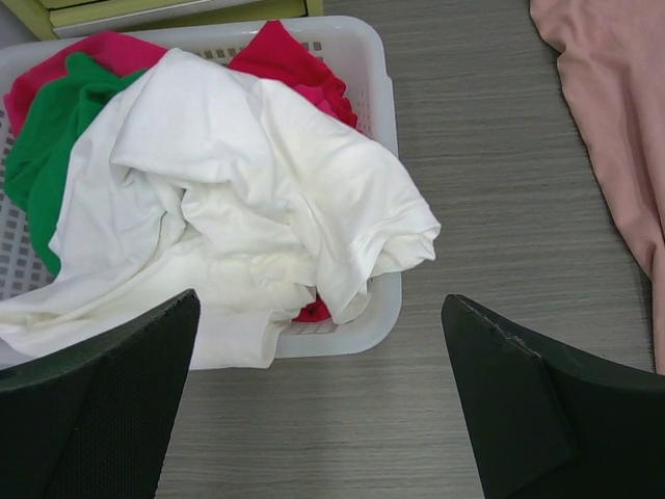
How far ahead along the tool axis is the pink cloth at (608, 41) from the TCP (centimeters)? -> 33.4
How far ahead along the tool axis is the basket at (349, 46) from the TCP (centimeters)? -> 25.7
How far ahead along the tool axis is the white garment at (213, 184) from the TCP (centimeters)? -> 11.3
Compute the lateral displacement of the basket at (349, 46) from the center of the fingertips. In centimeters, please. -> right: 1.9
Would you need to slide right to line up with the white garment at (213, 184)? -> no
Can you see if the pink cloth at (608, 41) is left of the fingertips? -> no
